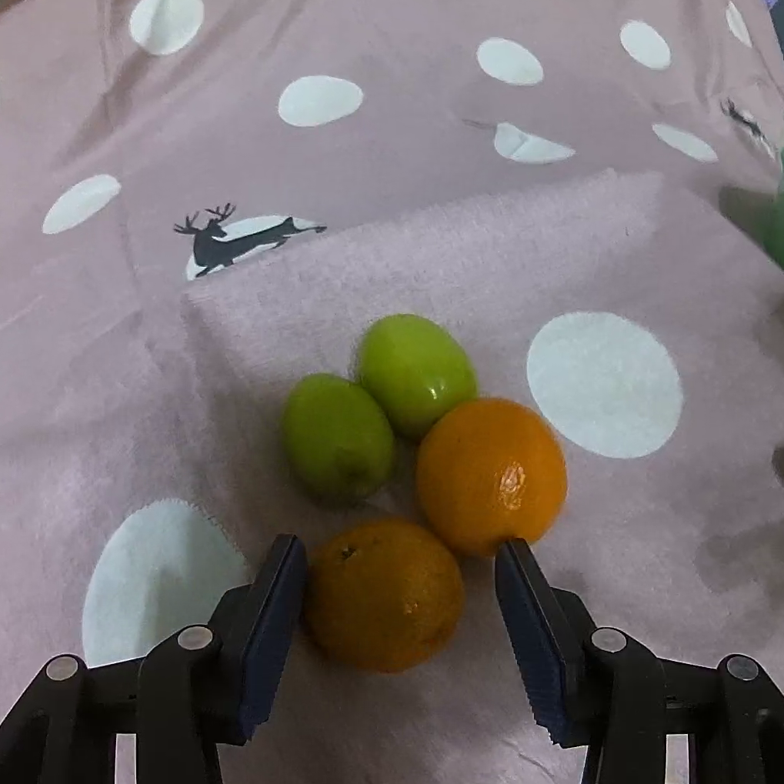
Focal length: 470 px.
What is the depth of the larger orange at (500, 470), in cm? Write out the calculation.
Real size ~ 4.4 cm
Edge pixels: (417, 497), (562, 451)
Size in pixels = sqrt((562 - 417)**2 + (497 - 451)**2) = 152 px
Distance from the camera = focal length * real size / size in pixels = 470 * 4.4 / 152 = 13.6 cm
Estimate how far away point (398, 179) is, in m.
0.255
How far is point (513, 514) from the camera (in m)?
0.122
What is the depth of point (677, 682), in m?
0.066
